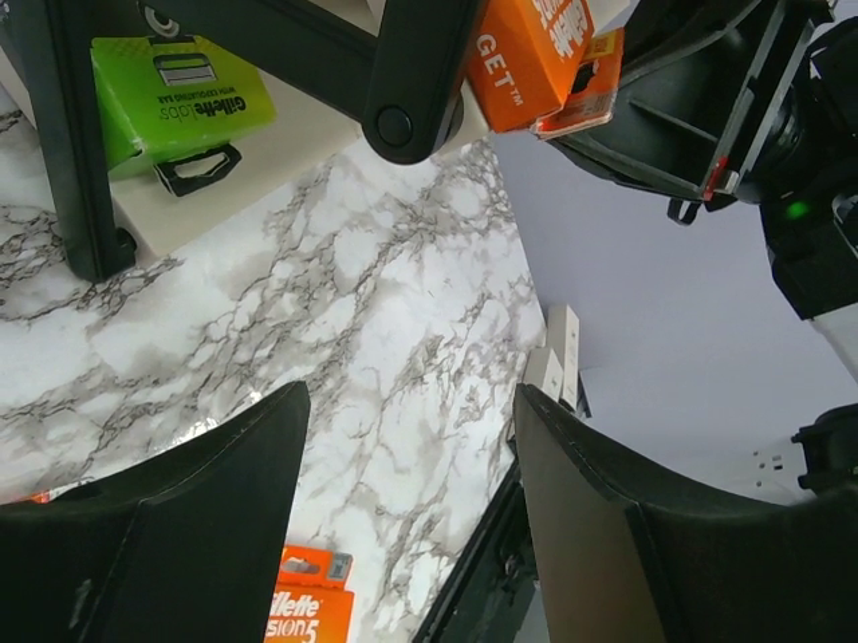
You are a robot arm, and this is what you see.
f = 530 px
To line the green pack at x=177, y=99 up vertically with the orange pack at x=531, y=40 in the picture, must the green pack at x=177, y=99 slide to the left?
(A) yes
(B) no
(B)
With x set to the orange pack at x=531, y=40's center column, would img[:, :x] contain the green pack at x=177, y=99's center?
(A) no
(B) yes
(B)
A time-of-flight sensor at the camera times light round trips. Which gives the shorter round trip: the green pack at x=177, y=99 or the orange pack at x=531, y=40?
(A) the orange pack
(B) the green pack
(A)
